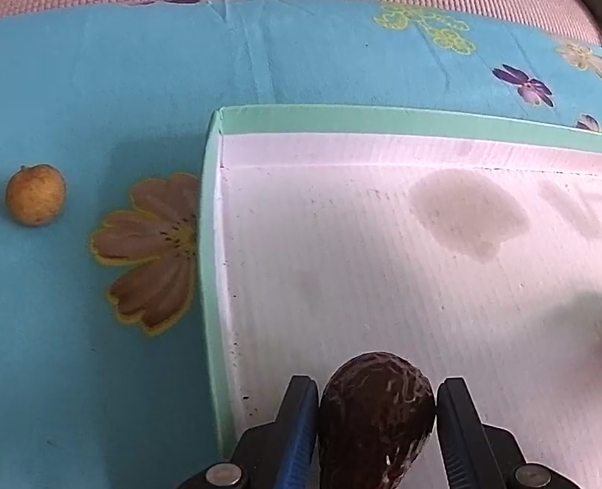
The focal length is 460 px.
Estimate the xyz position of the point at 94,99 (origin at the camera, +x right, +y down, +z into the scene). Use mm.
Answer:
(-108, -74, 209)

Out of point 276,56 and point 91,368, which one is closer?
point 91,368

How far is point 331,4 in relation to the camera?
295 mm

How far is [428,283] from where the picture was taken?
6.58 inches

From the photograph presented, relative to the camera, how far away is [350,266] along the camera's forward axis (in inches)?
6.57

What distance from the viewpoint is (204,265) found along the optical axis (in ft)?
0.42

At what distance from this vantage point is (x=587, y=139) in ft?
0.67

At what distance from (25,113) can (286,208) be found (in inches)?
5.91

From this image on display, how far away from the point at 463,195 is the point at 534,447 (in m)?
0.11

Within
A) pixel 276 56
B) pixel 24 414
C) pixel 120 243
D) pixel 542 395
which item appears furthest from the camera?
pixel 276 56

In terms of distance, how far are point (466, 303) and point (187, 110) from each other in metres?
0.15

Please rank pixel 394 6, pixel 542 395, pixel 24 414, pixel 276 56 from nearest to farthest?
pixel 24 414 < pixel 542 395 < pixel 276 56 < pixel 394 6

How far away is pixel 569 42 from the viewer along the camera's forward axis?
0.35 meters

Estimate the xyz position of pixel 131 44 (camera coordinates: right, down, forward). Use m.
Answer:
(-0.103, -0.118, 0.239)

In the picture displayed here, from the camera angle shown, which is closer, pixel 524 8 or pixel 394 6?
pixel 394 6

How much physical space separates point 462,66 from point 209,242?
225 millimetres

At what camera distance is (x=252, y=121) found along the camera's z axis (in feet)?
0.55

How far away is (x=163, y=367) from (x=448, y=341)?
0.326ft

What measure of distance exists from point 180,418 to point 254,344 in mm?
34

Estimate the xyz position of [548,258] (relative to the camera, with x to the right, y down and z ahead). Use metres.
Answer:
(0.111, 0.006, 0.183)

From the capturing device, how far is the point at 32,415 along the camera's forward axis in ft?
0.40

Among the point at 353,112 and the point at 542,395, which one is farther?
the point at 353,112

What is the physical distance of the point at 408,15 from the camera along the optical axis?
0.30 m
